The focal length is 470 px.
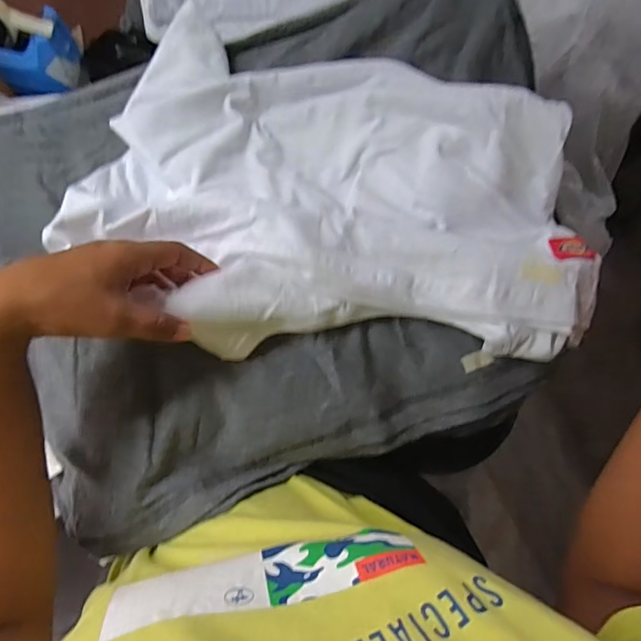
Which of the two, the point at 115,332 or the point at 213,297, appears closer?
the point at 115,332

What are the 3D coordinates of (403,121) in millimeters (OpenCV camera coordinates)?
(66, -160, 396)

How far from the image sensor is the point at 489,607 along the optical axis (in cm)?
20.0

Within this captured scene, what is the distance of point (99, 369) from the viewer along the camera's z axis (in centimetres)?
34.4

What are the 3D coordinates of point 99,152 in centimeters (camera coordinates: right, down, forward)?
(-19.1, -14.4, 40.3)

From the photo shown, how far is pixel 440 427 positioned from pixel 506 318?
0.347 feet

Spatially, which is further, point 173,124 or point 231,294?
point 173,124

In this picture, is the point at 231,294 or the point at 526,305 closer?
the point at 231,294

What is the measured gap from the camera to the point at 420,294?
378mm

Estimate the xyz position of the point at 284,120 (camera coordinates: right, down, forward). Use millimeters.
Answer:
(-32, -169, 411)

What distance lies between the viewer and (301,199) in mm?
394

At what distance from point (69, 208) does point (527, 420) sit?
1.304m

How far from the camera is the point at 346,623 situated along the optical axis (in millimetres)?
199

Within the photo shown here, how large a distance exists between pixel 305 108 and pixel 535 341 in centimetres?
26.9

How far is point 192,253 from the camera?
0.328 m

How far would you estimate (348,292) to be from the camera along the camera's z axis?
36.4 cm

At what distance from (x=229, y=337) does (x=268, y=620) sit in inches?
7.86

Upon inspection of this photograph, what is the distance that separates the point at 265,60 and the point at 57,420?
1.148 ft

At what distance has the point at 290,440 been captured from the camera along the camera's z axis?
1.236 feet

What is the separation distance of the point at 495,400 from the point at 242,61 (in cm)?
36.4

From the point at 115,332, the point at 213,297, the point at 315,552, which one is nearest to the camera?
the point at 315,552

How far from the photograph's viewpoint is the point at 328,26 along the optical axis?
42.8 centimetres

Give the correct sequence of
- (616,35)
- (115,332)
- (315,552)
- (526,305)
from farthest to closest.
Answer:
(616,35) → (526,305) → (115,332) → (315,552)
